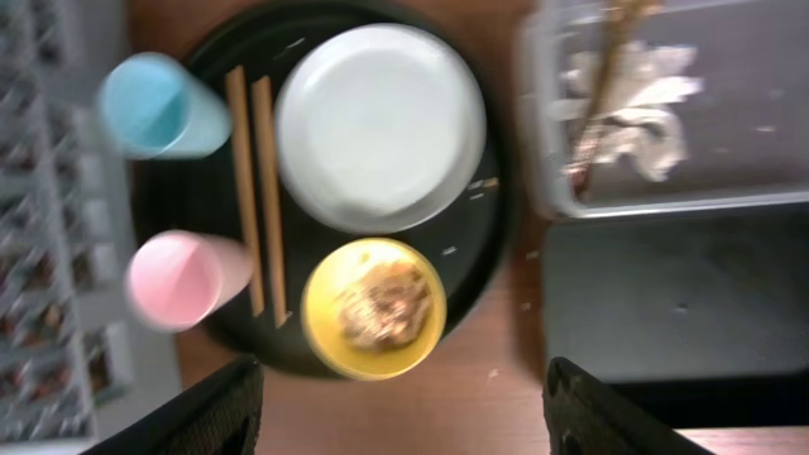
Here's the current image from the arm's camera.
Q: Of left or right, which half of the picture lacks the blue cup at (164, 114)?
A: right
Q: To slip past the pinkish cup at (190, 272) without contact, should the gripper travel along the right or left part of the frame?
A: right
